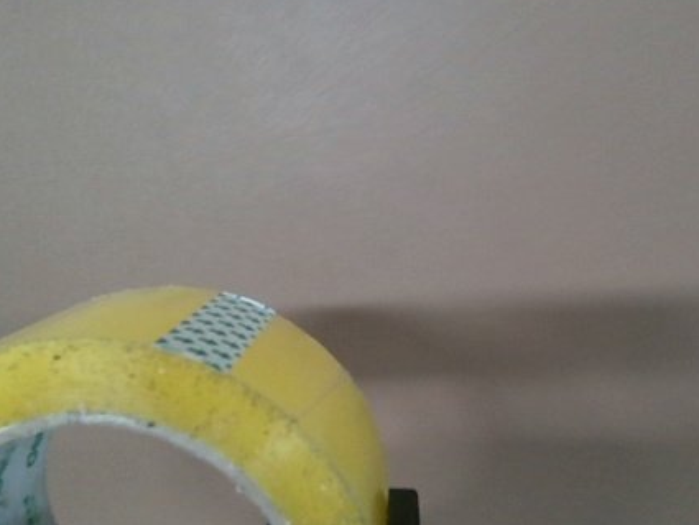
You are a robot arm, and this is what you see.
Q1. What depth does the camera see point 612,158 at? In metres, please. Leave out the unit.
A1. 0.250

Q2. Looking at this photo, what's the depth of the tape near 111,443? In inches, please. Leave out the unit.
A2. 11.8

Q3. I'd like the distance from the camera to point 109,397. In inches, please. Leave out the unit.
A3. 4.6

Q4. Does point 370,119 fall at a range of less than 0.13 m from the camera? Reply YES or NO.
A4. NO

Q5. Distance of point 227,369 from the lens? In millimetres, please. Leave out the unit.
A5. 118

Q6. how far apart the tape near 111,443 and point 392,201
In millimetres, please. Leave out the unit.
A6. 173

